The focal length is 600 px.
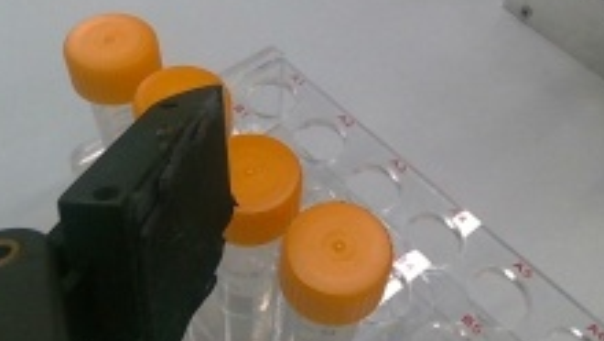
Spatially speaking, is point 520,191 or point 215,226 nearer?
point 215,226

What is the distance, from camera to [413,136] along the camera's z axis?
11.34 inches

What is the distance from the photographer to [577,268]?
0.815ft

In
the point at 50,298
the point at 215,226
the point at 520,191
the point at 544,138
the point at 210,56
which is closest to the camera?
the point at 50,298

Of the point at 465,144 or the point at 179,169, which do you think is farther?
the point at 465,144

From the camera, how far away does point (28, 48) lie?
1.011ft

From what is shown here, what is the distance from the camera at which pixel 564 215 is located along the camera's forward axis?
264 mm

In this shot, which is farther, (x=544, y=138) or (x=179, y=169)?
(x=544, y=138)

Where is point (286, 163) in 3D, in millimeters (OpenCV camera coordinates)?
(-3, -2, 122)

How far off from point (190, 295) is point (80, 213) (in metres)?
0.023

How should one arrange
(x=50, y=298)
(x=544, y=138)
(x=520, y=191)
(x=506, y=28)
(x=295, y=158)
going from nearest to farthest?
(x=50, y=298) → (x=295, y=158) → (x=520, y=191) → (x=544, y=138) → (x=506, y=28)

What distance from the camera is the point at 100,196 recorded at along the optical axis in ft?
0.231

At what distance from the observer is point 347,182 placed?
185 mm

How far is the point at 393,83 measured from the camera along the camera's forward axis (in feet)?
1.013

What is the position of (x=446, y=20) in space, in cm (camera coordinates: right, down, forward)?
(8.6, -8.9, 34.3)

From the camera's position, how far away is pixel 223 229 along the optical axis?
0.358 feet

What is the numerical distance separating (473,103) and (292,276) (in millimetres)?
222

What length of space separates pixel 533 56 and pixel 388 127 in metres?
0.109

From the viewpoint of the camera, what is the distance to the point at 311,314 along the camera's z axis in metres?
0.112

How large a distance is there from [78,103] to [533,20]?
0.836ft

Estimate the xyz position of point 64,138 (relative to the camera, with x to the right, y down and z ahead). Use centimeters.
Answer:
(-10.4, -1.5, 27.5)

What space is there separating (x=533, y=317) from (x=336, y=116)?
8.7cm

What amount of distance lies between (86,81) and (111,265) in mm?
80
